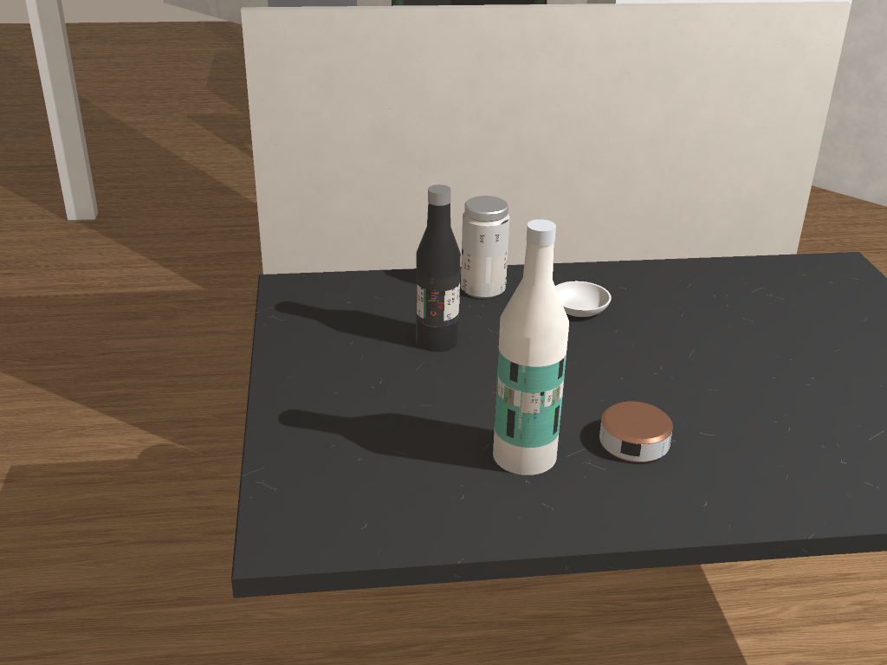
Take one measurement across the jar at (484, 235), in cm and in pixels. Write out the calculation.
True size ≈ 15.4 cm
Edges: (483, 298), (486, 196)
Size in the image = √((486 - 483)² + (298 - 196)²) = 102 px
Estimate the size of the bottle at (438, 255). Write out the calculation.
True size ≈ 23.6 cm
Edges: (438, 184), (438, 351)
Size in the image = 351 - 184 = 167 px
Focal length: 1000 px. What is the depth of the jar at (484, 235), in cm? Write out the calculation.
Depth = focal length · true size / size in the image = 1000 · 15.4 / 102 = 151.0 cm
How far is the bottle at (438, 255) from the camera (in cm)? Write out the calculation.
Depth = focal length · true size / size in the image = 1000 · 23.6 / 167 = 141.3 cm
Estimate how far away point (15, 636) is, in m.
1.733
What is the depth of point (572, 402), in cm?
129.3
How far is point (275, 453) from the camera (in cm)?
119.1
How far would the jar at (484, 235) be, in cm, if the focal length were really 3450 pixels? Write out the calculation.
Depth = focal length · true size / size in the image = 3450 · 15.4 / 102 = 520.9 cm
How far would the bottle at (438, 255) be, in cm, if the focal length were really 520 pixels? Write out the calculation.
Depth = focal length · true size / size in the image = 520 · 23.6 / 167 = 73.5 cm
